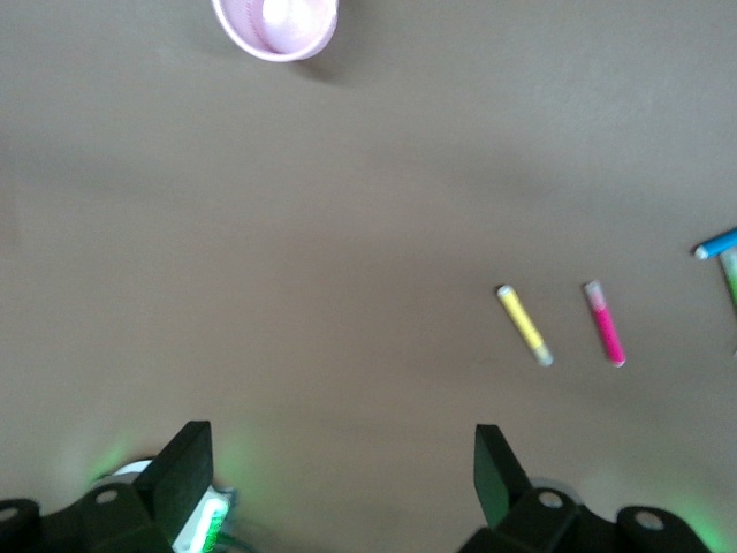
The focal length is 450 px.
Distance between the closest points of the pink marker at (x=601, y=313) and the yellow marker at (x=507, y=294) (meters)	0.07
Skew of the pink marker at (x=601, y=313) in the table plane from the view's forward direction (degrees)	24
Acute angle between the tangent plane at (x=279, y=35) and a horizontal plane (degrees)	4
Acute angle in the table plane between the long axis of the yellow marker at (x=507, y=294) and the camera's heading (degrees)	30
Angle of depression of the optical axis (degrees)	65
